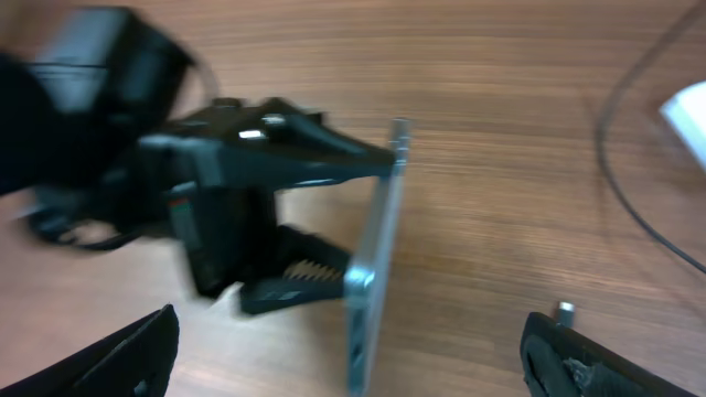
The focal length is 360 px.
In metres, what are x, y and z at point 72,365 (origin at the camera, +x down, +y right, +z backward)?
(0.030, -0.050, -0.063)

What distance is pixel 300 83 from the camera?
46.9 centimetres

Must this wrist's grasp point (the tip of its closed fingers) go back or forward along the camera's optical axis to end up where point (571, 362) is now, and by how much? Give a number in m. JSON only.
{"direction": "back", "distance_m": 0.021}

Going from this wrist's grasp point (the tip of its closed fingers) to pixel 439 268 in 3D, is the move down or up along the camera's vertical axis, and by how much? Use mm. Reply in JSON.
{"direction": "down", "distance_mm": 34}

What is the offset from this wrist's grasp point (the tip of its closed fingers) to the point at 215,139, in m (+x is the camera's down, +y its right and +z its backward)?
(-0.059, -0.055, -0.053)

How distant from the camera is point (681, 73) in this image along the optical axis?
0.374m

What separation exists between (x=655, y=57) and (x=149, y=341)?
1.710 ft

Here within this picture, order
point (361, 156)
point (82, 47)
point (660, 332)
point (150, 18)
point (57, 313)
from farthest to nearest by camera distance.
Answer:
point (150, 18) > point (57, 313) > point (660, 332) > point (82, 47) > point (361, 156)

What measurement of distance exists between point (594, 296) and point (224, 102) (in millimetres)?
340

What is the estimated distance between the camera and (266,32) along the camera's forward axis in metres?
0.516

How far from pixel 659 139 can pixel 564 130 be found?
0.282 feet

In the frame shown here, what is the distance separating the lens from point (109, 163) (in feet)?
0.621

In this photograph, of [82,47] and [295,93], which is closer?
[82,47]

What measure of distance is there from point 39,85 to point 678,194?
0.480 meters

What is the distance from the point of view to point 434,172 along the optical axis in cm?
38.7

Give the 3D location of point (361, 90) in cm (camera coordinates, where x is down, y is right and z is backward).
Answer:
(-13.3, 1.5, -44.6)

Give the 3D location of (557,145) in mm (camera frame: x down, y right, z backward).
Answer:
(-55, 218, -372)

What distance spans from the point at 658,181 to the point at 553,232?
0.367ft

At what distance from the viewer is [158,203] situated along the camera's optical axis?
18.1 centimetres

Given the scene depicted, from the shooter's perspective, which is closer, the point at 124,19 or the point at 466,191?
the point at 124,19

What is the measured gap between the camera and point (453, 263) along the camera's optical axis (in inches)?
13.72

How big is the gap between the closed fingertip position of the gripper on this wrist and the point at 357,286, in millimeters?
28

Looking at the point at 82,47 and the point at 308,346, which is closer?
the point at 82,47

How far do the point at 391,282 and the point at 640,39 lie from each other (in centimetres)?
39.0

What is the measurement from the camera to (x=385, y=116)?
1.395 feet

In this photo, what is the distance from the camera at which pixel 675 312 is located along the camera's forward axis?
300 mm

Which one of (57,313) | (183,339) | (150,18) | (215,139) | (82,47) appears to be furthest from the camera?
(150,18)
